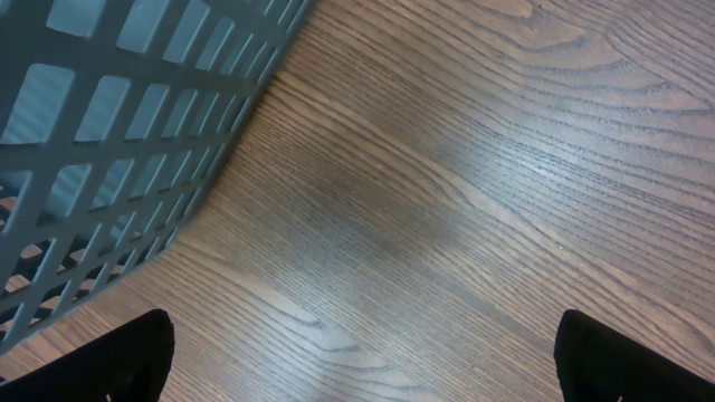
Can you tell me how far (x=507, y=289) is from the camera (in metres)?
0.276

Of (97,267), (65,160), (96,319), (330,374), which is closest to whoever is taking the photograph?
(65,160)

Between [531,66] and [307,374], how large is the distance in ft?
0.996

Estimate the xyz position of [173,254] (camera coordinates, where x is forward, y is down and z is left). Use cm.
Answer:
(31.9, 4.6, 16.4)

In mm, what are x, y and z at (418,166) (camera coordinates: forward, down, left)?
(273, -26, -45)

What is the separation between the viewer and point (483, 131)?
261mm

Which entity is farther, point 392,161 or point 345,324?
point 345,324

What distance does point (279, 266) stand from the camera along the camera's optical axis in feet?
0.999

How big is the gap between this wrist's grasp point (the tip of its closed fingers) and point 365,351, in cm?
22.9

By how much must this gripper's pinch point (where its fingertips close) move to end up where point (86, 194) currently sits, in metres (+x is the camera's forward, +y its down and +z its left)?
(0.066, -0.037, 0.121)

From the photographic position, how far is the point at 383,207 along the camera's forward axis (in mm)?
282

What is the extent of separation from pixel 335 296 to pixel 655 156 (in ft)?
0.831

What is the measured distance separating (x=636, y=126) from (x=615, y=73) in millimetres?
39

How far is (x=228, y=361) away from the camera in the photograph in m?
0.329

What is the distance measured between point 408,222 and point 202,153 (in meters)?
0.157

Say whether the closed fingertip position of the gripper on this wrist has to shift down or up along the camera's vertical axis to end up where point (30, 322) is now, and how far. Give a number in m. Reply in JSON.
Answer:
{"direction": "down", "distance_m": 0.025}

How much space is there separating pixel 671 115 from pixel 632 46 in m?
0.053

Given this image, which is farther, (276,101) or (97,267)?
(276,101)

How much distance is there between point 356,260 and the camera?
11.51 inches

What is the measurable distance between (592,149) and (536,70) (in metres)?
0.067

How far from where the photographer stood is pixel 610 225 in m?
0.257

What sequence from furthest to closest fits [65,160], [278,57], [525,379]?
[525,379] > [278,57] > [65,160]

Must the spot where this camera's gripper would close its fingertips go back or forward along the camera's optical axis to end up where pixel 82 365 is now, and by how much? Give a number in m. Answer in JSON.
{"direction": "back", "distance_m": 0.029}

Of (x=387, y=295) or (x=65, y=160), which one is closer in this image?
(x=65, y=160)

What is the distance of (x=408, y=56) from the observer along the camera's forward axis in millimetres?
261

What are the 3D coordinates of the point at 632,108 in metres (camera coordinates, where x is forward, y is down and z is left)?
(0.243, -0.063, -0.186)

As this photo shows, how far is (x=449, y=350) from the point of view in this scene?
29.2 centimetres
